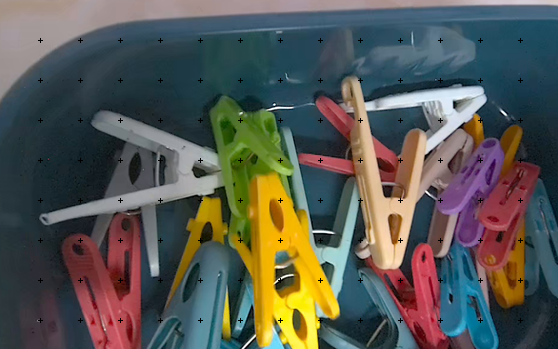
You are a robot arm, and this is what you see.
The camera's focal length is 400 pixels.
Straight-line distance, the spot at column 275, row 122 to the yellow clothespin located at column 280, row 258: 55mm.
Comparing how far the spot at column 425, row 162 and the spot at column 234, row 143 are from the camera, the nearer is the spot at column 234, row 143.
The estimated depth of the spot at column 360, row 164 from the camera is 175mm.
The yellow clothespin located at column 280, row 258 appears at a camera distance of 163mm.
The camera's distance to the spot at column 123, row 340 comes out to 155mm.
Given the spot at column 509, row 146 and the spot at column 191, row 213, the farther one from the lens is the spot at column 509, row 146.
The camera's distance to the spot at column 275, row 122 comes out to 177mm.
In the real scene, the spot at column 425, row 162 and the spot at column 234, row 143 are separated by 94mm, point to point.
